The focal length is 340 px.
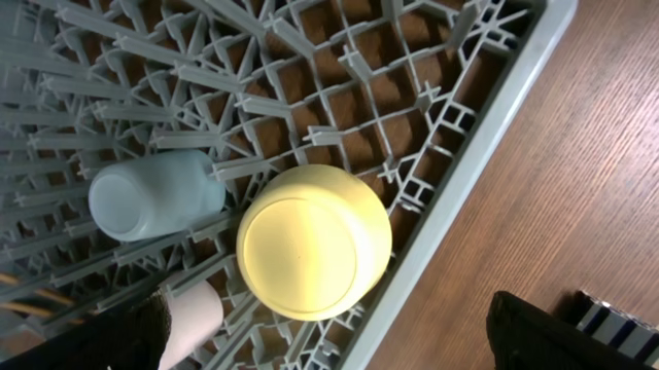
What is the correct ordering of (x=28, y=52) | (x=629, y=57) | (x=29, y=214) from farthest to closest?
(x=29, y=214) → (x=28, y=52) → (x=629, y=57)

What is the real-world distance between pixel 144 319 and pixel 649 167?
1.117ft

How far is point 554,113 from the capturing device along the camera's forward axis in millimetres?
263

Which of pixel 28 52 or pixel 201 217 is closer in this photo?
pixel 201 217

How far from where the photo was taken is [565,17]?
233mm

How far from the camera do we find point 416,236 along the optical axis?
0.273 meters

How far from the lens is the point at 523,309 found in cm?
7.9

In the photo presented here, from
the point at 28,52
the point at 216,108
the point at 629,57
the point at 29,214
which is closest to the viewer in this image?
the point at 629,57

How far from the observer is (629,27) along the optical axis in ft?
0.801

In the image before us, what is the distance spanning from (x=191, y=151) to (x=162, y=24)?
0.128 m

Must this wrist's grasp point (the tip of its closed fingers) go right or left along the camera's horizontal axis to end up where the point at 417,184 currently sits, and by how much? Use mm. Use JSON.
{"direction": "right", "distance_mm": 76}

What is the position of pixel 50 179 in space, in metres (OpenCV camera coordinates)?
(-0.321, -0.005, 0.384)

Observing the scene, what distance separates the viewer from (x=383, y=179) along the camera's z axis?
0.972 ft

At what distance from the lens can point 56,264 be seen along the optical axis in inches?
15.27

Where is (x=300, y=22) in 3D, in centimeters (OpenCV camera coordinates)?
(-2.3, -14.3, 29.2)

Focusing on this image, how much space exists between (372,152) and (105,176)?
211 mm

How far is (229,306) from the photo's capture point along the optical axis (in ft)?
1.111

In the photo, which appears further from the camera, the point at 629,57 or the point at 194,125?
the point at 194,125

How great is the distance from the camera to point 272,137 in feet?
1.045

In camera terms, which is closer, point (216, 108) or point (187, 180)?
point (187, 180)

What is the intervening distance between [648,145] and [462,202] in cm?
14.4

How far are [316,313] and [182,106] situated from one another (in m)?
0.239

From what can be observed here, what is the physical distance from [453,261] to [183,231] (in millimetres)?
265

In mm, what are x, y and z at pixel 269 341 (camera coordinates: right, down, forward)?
(-60, 165, 346)

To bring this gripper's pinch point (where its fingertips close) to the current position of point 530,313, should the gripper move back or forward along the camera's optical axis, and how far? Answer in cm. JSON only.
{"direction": "back", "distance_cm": 1.8}

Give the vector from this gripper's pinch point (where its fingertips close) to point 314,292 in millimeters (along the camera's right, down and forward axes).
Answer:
(-8, 39, 131)

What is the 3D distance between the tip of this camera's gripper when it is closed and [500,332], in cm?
4.7
